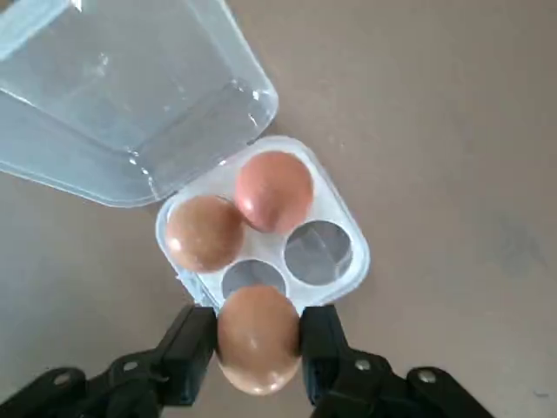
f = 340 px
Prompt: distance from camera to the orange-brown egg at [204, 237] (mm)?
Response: about 169 millimetres

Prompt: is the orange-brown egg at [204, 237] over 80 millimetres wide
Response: no

